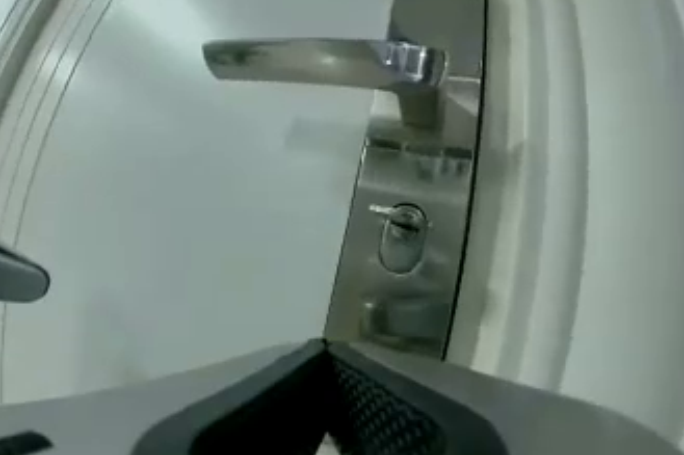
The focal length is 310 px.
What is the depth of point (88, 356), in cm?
23.7
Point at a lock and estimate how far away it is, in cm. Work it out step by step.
Pixel: (404, 223)
Edges: (398, 206), (403, 273)
Size in pixels = sqrt((403 - 398)**2 + (273 - 206)**2) = 67 px
Real size ~ 3.8 cm
Depth = focal length * real size / size in pixels = 310 * 3.8 / 67 = 17.6 cm
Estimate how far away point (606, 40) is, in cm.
13.5
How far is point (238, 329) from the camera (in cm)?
20.0
